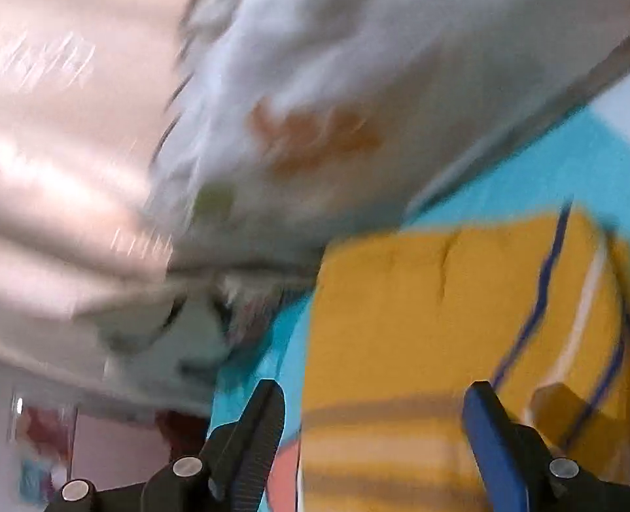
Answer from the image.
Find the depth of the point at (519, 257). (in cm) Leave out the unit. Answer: 15.7
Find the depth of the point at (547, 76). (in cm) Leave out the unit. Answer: 16.8
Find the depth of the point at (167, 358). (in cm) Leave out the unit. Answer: 54.2
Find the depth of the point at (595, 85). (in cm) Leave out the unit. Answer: 16.5
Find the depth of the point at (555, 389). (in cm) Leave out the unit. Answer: 11.7
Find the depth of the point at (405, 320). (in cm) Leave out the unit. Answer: 21.1
